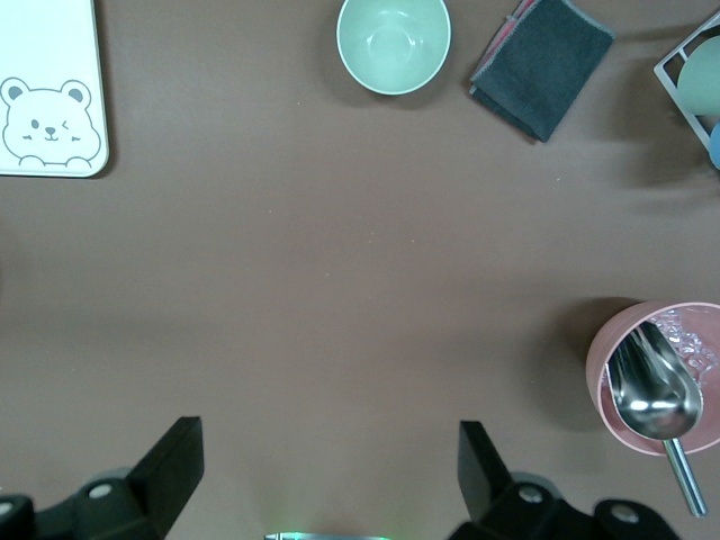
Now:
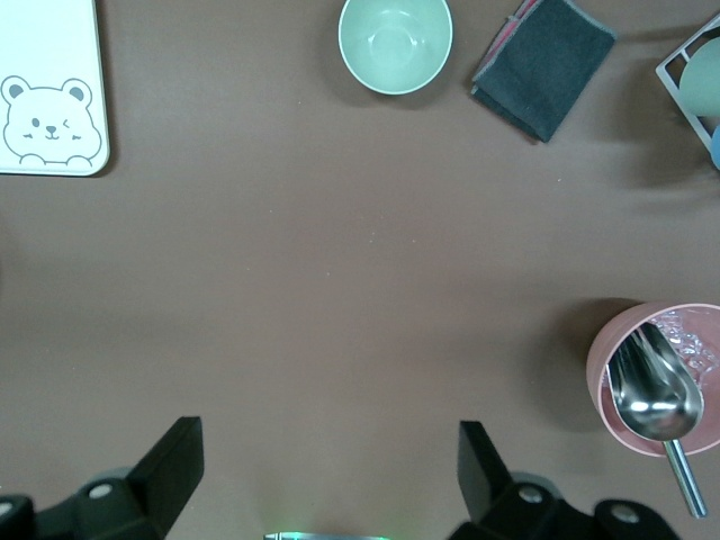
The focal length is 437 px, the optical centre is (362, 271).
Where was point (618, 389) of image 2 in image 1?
[617, 388]
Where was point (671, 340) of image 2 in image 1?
[670, 339]
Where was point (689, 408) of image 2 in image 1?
[688, 407]
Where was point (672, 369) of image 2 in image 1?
[671, 368]
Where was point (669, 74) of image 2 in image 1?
[667, 73]
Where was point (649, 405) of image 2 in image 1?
[649, 404]
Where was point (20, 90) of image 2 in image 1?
[20, 92]
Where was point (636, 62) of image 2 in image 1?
[634, 61]
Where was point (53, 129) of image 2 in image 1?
[52, 131]
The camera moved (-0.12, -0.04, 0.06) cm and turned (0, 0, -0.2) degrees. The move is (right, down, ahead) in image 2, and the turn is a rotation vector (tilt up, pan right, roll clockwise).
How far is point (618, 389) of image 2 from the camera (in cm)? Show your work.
Match in image 1: (617, 388)
Lens distortion: small
Corrected for the turn = (617, 388) rotated by (0, 0, 0.2) degrees = (617, 389)
Shift in x = 617 − 618 = -1 px, too small to triangulate
Depth by eye ≈ 53.6 cm
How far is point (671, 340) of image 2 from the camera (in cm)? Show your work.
Match in image 1: (670, 339)
Lens distortion: small
Corrected for the turn = (670, 339) rotated by (0, 0, 0.2) degrees = (670, 340)
Shift in x = 670 − 671 = -1 px, too small to triangulate
Depth by eye ≈ 55.6 cm
